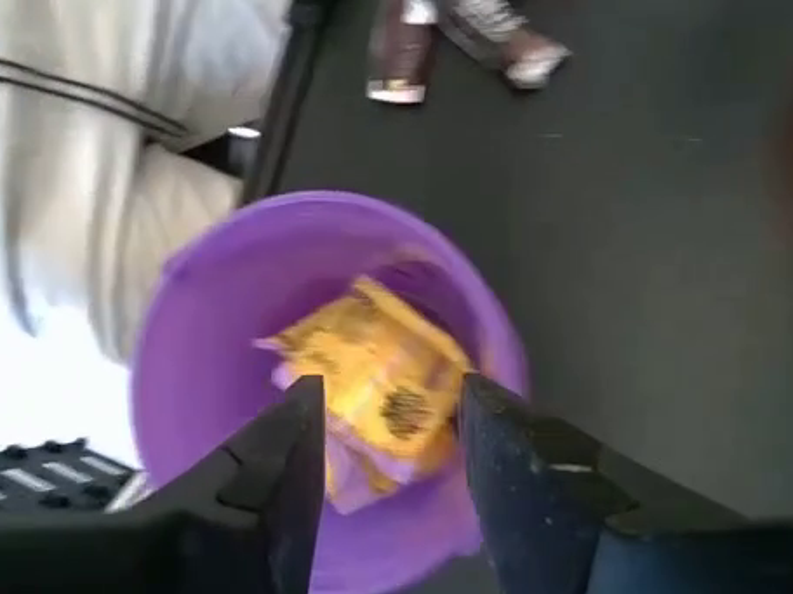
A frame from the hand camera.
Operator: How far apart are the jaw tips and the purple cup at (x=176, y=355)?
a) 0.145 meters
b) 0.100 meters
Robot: a
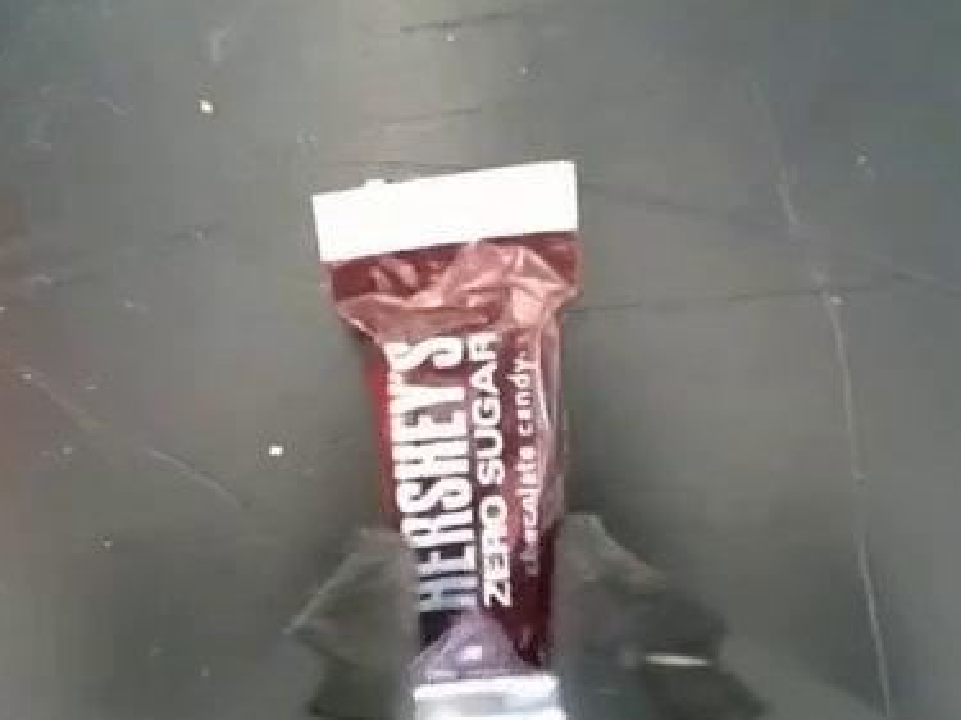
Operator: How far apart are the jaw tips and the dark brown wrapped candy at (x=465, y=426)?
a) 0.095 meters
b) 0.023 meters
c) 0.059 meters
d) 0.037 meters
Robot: b
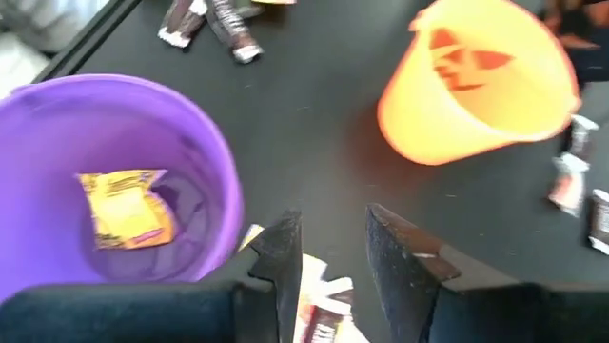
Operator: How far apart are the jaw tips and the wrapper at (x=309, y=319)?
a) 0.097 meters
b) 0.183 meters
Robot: b
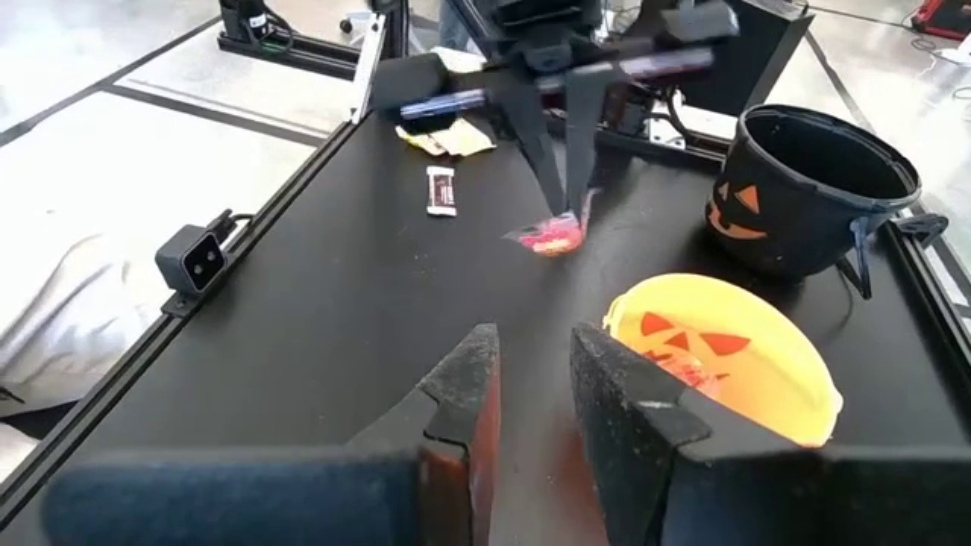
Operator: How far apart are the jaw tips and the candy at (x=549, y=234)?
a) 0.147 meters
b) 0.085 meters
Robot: a
